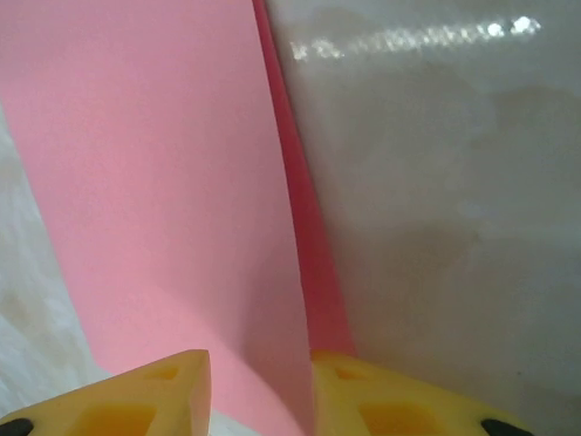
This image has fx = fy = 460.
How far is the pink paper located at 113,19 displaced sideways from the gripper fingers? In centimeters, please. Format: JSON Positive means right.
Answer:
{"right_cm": -3.2}
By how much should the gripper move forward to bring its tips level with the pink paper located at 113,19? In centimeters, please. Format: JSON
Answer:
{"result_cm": 3.9}
